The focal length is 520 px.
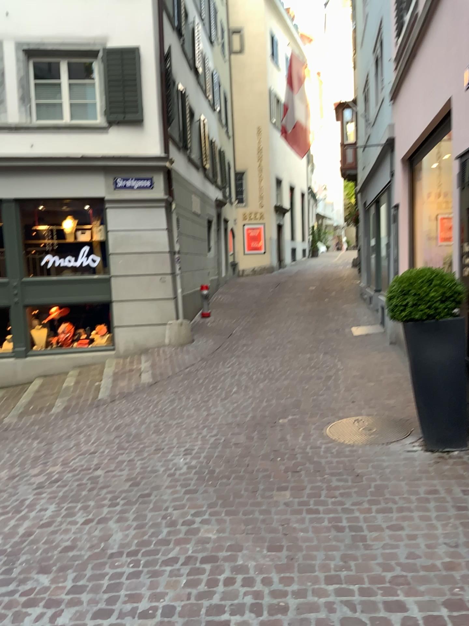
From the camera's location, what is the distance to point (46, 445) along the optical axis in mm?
4980

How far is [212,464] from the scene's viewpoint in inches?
154

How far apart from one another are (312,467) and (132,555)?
1.44m

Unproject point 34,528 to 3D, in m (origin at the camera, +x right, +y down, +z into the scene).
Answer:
(-1.24, 1.37, 3.22)

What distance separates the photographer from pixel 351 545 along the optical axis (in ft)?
8.64

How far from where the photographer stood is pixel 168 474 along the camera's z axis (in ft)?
12.6

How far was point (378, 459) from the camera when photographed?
369 centimetres

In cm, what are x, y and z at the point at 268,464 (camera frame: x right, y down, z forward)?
(26, 116, 380)

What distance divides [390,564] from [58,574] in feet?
5.43

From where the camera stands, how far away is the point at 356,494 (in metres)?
3.20

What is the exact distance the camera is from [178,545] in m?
2.80

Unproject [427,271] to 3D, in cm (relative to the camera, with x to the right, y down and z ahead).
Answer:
(147, -26, 394)

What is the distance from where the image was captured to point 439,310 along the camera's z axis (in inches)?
145

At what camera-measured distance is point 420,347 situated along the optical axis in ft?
12.4

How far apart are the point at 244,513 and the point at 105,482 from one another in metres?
1.28

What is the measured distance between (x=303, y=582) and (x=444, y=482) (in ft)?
4.41
